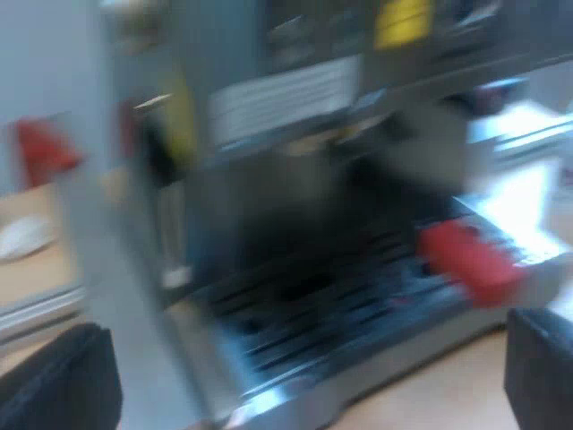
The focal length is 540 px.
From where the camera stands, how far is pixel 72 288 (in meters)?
0.48

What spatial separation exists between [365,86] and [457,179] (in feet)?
0.92

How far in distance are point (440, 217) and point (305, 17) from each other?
0.991ft

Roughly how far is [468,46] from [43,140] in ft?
1.60

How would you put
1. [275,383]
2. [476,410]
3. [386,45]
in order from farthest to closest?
[476,410], [275,383], [386,45]

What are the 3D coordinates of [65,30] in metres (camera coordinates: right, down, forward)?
(-0.261, -0.227, 0.628)

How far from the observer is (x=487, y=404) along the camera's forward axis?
40.5 cm

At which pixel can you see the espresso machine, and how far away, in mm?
[295, 179], 420 mm

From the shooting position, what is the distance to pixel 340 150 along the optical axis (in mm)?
331

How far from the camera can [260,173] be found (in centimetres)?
40.3

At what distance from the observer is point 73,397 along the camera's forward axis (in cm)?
10.0

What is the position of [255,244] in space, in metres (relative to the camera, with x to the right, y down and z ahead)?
(-0.031, 0.013, 0.440)

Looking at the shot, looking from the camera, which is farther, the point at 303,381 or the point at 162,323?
the point at 162,323

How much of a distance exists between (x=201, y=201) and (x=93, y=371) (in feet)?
0.95

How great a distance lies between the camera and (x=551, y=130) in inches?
28.19

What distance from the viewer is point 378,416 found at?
39.9 centimetres

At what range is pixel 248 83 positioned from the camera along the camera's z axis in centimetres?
24.4

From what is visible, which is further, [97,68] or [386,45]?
[97,68]
